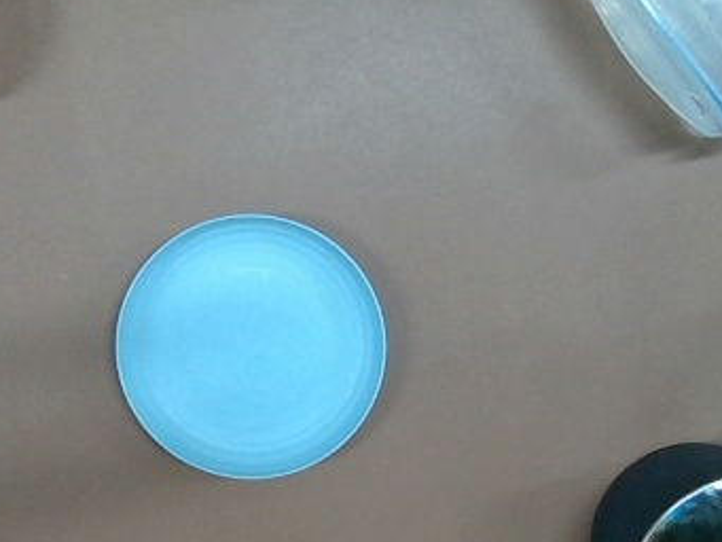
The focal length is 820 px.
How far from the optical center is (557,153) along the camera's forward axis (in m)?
0.627

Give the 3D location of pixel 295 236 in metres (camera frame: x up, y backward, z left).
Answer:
(0.025, -0.610, 0.049)

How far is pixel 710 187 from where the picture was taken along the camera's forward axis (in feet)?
2.103

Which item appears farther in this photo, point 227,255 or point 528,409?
point 528,409

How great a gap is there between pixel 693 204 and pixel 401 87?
236 mm

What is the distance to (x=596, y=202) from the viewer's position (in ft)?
2.081

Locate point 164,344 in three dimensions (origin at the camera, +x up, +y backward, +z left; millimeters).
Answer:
(-55, -606, 148)

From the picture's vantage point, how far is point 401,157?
0.617m

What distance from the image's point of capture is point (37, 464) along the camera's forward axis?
2.001 feet

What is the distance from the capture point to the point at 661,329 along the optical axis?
2.130 ft

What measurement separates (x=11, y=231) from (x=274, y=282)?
0.649ft

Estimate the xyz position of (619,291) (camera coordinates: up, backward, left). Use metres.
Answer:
(-0.017, -0.643, -0.196)

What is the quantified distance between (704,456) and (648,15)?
0.325m

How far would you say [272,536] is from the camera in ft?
2.084

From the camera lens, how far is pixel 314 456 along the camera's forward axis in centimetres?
61.4

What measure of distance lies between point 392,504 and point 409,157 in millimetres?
270

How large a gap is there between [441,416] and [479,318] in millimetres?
81

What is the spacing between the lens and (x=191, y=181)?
0.603 meters

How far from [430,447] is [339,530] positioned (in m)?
0.099

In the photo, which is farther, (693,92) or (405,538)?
(405,538)
